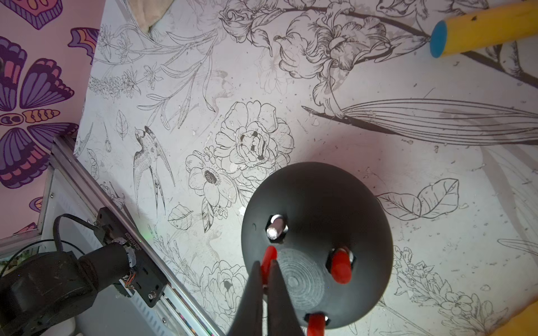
Can you tell how far the red sleeve at [268, 257] is from the camera? Round it.

About 10 cm.

